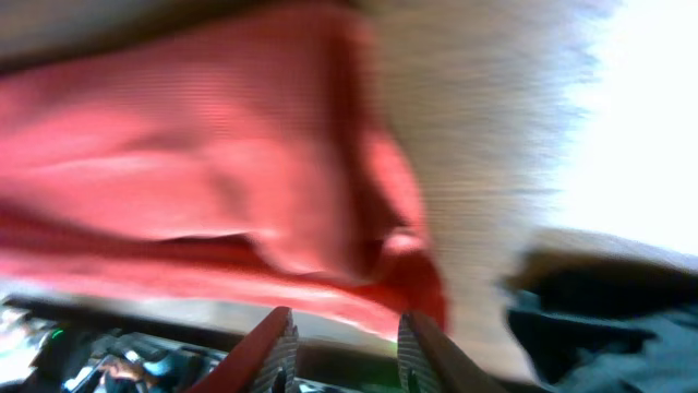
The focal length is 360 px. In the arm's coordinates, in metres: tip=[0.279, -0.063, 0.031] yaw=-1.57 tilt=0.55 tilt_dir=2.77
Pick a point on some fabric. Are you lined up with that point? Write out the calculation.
Fabric: at (207, 180)
Where the gripper would land: (364, 238)
Offset right in the picture ≈ -0.047 m
Offset up in the picture ≈ 0.018 m
Picture right, in the arm's axes = (cos(yaw), sin(yaw)) = (cos(-1.57), sin(-1.57)) = (0.001, -1.000)
Picture up, in the arm's axes = (-sin(yaw), cos(yaw)) = (1.000, 0.001)
Move = offset right × picture right + offset up × picture up = -0.047 × (0.001, -1.000) + 0.018 × (1.000, 0.001) = (0.018, 0.047) m
Target = tip + move = (0.279, -0.063) + (0.018, 0.047) = (0.297, -0.016) m
Distance to move = √(0.018² + 0.047²) = 0.050 m
Lined up (within 0.02 m)? 0.050 ≥ 0.02, so no
